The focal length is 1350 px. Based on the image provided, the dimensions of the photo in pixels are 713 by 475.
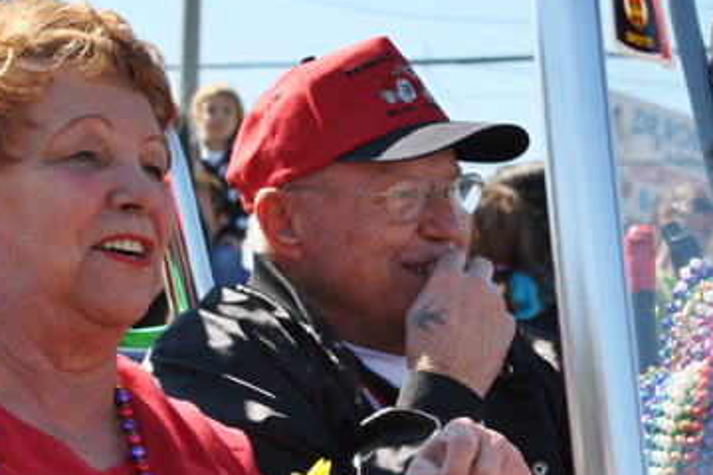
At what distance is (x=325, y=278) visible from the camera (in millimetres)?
2466

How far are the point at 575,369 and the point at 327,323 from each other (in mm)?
1415

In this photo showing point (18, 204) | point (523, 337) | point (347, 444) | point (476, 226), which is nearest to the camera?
point (18, 204)

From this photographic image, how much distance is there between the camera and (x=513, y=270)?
13.8ft

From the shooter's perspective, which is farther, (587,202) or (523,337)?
(523,337)

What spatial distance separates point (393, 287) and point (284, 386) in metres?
0.36

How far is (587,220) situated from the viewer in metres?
1.11

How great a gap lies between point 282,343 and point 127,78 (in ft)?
1.92

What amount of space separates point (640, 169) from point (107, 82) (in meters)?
0.81

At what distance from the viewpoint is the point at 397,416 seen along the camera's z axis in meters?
2.02

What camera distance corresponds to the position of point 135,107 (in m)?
1.84

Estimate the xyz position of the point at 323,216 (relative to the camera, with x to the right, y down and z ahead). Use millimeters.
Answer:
(-60, -37, 2467)

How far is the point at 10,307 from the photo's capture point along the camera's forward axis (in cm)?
171

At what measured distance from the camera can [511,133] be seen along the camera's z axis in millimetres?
2504

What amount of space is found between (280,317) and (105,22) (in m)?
0.65

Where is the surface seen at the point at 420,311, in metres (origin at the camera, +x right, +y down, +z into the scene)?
(0.11, 0.12, 2.25)

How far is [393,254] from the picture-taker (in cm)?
244

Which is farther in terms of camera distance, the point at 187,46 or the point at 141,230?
the point at 187,46

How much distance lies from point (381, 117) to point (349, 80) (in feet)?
0.30

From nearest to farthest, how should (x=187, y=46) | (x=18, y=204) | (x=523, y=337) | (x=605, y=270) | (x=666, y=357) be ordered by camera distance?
(x=605, y=270) → (x=666, y=357) → (x=18, y=204) → (x=523, y=337) → (x=187, y=46)

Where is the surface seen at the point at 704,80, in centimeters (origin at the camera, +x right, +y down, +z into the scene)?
(36, -16, 144)

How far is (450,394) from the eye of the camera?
81.4 inches

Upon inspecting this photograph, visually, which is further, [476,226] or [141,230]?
[476,226]
